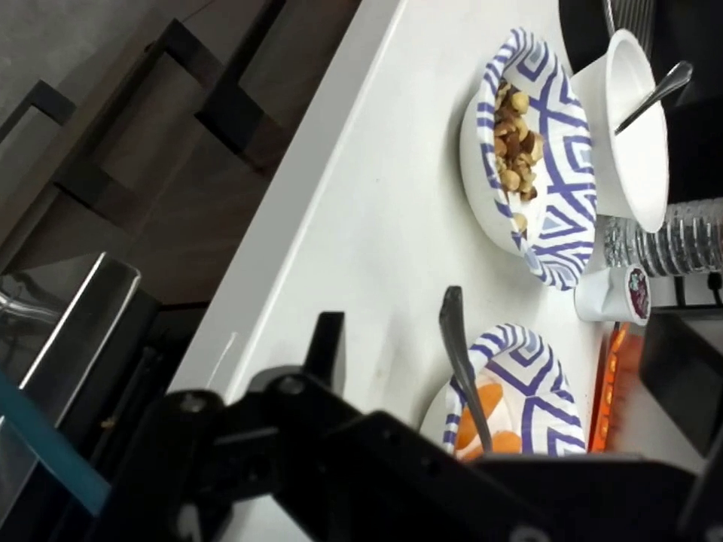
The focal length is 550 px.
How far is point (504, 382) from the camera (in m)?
0.313
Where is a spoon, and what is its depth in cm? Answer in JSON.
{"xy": [677, 77], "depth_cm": 47.0}
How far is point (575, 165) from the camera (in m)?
0.381
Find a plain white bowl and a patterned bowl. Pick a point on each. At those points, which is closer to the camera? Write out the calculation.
Plain white bowl: at (627, 72), depth ≈ 44.4 cm
Patterned bowl: at (553, 247), depth ≈ 36.0 cm
Comparison: 36.0 < 44.4
Answer: patterned bowl
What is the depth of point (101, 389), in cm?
21.3
